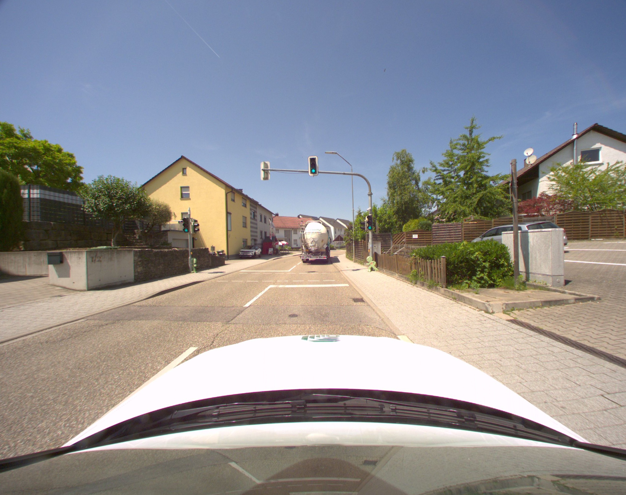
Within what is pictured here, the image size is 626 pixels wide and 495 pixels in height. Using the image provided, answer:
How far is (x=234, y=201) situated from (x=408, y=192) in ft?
62.1

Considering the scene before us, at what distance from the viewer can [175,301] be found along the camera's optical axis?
680cm

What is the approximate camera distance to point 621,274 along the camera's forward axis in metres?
5.81

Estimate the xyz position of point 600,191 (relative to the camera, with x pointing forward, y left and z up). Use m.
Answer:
(16.01, -19.32, 3.69)

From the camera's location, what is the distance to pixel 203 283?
10.1 metres

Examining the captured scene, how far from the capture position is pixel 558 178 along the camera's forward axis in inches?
641

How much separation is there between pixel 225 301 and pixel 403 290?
211 inches

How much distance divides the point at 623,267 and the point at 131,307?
13.3 m

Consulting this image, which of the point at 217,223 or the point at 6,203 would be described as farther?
the point at 217,223

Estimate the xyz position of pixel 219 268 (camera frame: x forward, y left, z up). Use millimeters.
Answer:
(15894, 6642, -1529)

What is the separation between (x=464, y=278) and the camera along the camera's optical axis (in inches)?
258

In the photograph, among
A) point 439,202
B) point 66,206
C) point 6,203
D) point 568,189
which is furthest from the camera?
point 439,202

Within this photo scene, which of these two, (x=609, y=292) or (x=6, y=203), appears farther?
(x=6, y=203)

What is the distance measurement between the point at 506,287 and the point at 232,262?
20.9 m

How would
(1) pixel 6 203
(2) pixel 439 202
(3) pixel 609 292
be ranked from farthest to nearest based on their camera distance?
(2) pixel 439 202 → (1) pixel 6 203 → (3) pixel 609 292

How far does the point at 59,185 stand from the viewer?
20.6 metres

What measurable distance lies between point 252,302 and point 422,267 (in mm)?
5411

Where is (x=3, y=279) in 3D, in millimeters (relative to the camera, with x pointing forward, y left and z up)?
(8549, 11459, -1210)

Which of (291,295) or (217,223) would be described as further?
(217,223)

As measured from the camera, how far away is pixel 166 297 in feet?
24.0

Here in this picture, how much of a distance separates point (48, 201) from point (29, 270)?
4.06m

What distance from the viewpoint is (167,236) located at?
19.0m

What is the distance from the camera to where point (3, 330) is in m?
4.26
